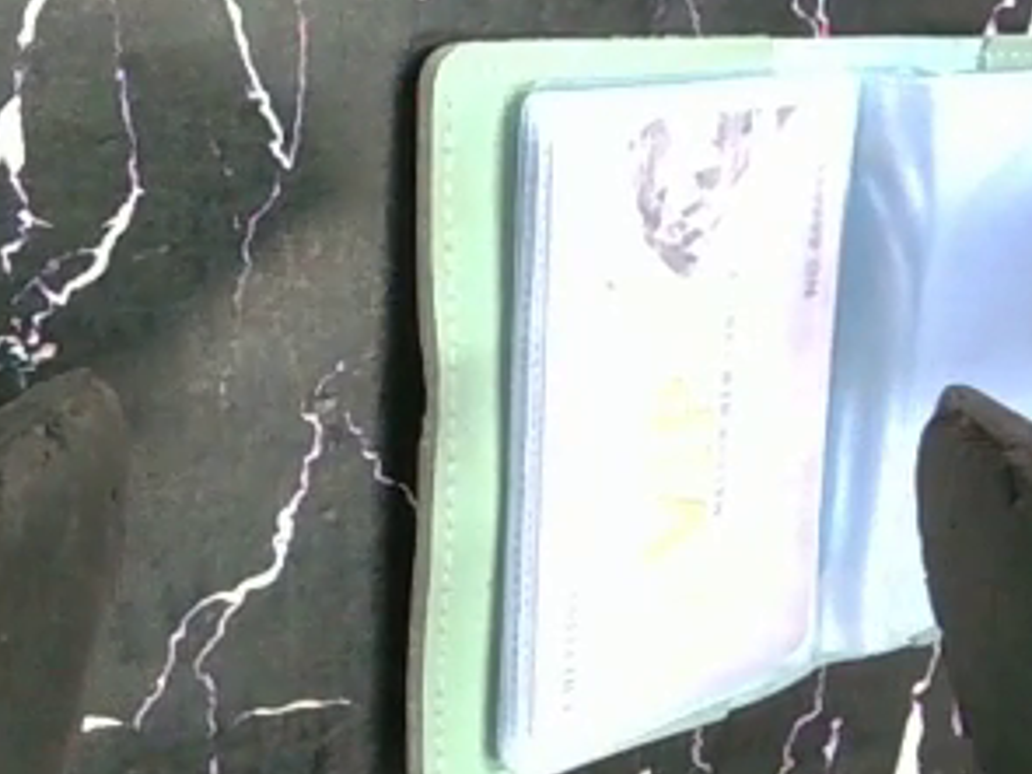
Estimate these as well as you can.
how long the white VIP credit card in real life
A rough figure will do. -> About 9 cm.
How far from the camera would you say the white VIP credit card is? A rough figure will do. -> About 20 cm.
